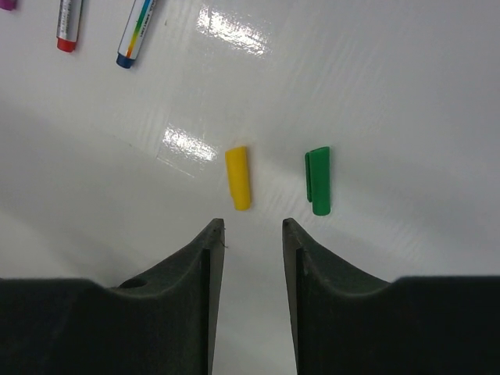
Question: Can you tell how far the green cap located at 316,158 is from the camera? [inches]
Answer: It's roughly 6.9 in from the lens.

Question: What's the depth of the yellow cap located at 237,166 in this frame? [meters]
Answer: The depth is 0.190 m.

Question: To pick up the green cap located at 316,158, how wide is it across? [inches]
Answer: Just about 0.5 in.

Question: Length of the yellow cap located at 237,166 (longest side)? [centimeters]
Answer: My estimate is 4.0 cm.

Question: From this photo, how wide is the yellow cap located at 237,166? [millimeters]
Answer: Close to 13 mm.

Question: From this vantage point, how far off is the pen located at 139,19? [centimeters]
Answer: I'd say 17.3 cm.

